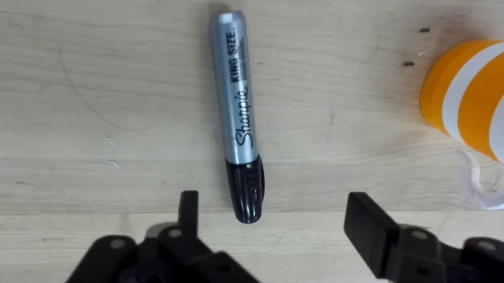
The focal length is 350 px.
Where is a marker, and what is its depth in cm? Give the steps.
Position in the image: (236, 101)
Opposite edges: (221, 120), (253, 116)
Apparent span = sqrt((253 - 221)^2 + (120 - 116)^2) = 32 px
True span: about 2.0 cm
Depth = focal length * true span / apparent span = 350 * 2.0 / 32 = 21.9 cm
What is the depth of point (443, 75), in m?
0.23
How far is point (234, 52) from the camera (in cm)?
19.8
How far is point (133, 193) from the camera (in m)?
0.25
